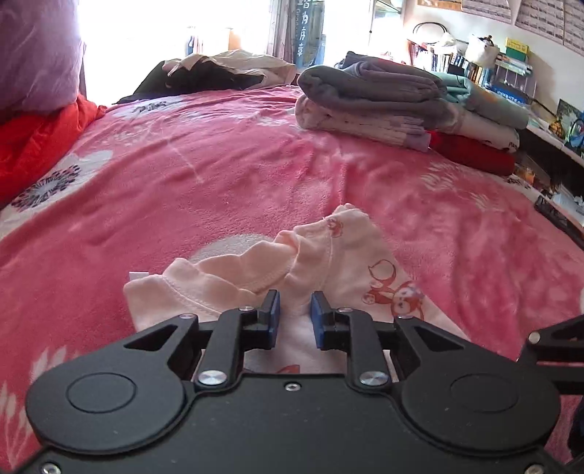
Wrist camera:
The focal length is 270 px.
measured depth of the surface at (x=324, y=324) (centimeters): 10
camera-nearest of the surface at (x=128, y=200) and the surface at (x=511, y=194): surface at (x=128, y=200)
the surface at (x=204, y=234) distance from the surface at (x=324, y=324) (centimeters): 13
